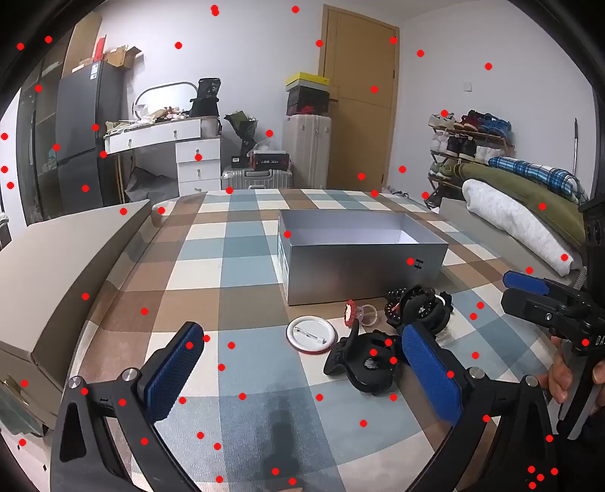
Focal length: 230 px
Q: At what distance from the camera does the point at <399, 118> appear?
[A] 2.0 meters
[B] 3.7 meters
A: A
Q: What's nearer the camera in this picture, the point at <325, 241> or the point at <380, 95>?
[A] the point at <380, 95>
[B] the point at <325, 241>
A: B
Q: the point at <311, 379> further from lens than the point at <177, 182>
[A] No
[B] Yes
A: A
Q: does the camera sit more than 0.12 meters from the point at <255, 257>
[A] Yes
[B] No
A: A
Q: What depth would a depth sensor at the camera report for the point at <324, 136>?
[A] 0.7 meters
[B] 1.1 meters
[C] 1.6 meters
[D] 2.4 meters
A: C
